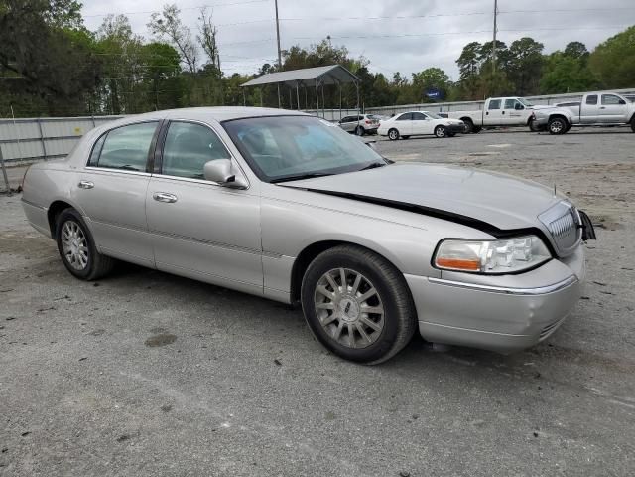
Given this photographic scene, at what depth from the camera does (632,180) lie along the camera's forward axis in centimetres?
1000

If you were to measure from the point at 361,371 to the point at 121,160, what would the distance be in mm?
2802

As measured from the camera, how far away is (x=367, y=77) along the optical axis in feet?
200

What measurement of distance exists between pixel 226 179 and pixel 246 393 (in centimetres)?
136

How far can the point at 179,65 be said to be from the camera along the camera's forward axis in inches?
2731

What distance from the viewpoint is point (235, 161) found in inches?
145

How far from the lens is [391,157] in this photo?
17.7 meters

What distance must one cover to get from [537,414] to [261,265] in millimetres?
1854

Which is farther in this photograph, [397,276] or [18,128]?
[18,128]

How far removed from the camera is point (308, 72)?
33375 millimetres

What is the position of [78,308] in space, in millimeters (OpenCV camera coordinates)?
(-1970, 577, 4367)

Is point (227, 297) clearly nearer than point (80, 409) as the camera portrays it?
No

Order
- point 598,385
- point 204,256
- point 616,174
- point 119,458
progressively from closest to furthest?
point 119,458, point 598,385, point 204,256, point 616,174

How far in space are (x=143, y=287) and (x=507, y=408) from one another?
336 cm

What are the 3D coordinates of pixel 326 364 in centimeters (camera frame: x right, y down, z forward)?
(6, 78, 330)

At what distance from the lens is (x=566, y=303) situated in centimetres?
282

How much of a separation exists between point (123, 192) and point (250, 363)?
1937 mm

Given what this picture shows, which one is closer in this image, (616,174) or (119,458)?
(119,458)

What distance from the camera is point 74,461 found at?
7.98ft

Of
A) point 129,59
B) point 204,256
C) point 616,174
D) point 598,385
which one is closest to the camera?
point 598,385

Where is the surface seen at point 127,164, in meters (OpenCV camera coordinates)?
(-1.60, -0.62, 4.47)

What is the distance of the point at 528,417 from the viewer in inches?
105

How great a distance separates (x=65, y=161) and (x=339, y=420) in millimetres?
3898
